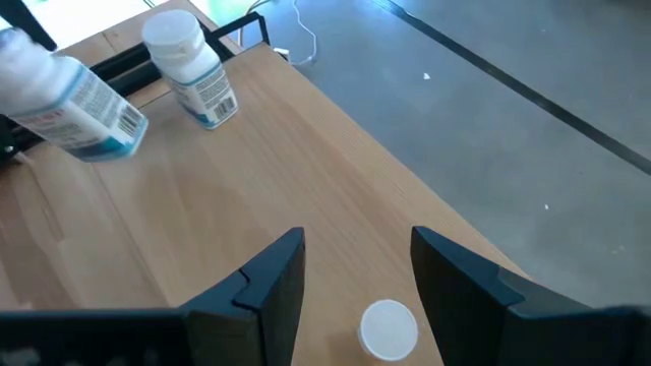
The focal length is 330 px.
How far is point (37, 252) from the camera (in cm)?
39.1
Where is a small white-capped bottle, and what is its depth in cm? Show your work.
Location: (186, 60)
Edges: (167, 81), (216, 53)
Apparent size = √((216 − 167)² + (81 − 53)²) = 56 px
Real size ≈ 4.4 cm
Distance from the camera = focal length × real size ÷ apparent size = 330 × 4.4 ÷ 56 = 25.9 cm
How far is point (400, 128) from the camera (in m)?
1.524
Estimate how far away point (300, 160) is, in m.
0.271
